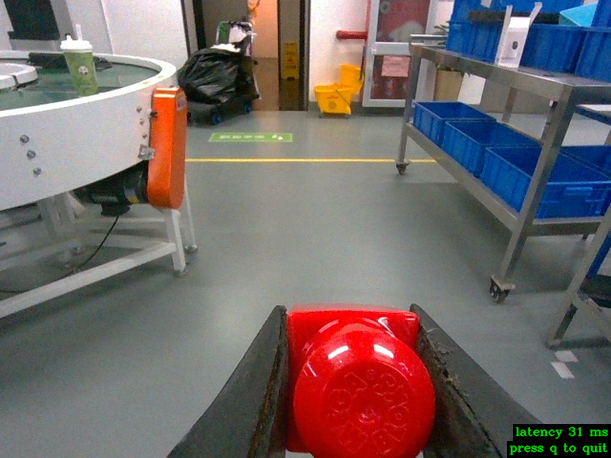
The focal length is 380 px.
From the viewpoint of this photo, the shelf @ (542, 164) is 1.36 metres away.
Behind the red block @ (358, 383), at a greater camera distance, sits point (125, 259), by 1.54 metres.
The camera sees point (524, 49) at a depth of 1.78 metres.
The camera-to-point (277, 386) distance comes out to 0.08 metres.
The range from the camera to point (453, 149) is 2.12 metres.
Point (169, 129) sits 1.39 metres from the camera.
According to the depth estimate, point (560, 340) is 1.46 metres from the camera.
